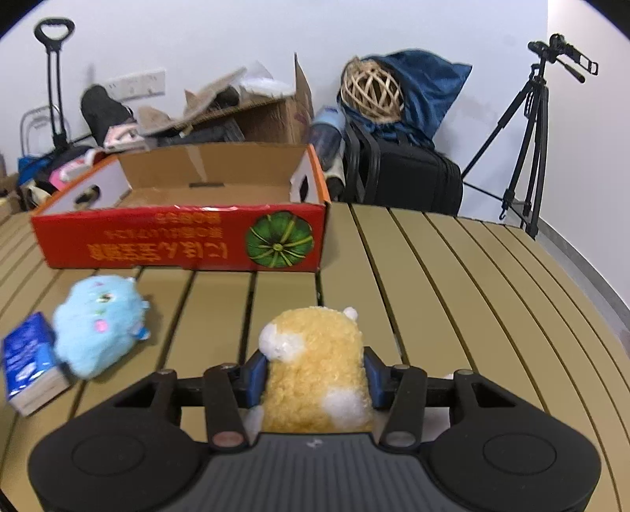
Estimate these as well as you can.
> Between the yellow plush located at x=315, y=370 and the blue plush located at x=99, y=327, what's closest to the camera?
The yellow plush
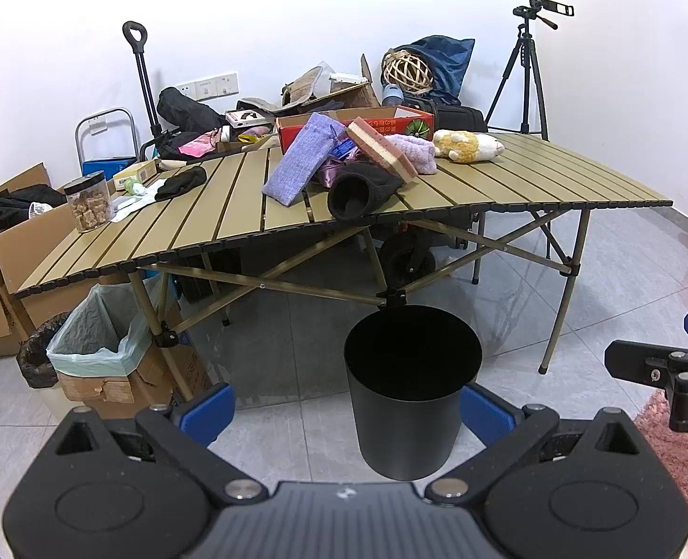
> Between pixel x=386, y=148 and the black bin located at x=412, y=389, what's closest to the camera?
Pixel x=386, y=148
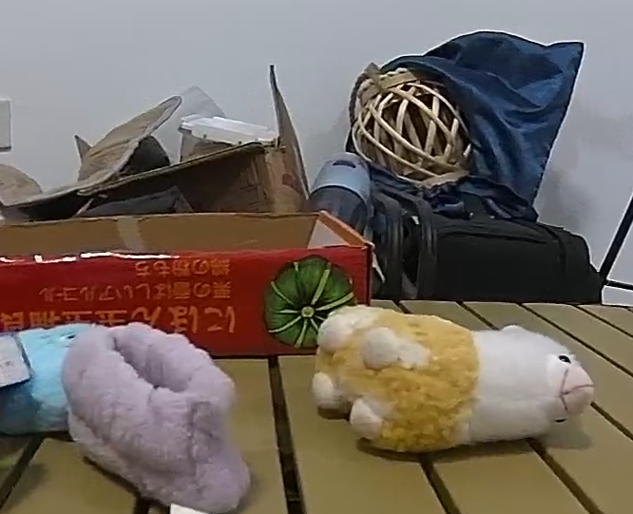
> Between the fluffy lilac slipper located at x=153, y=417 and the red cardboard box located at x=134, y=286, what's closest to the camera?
The fluffy lilac slipper
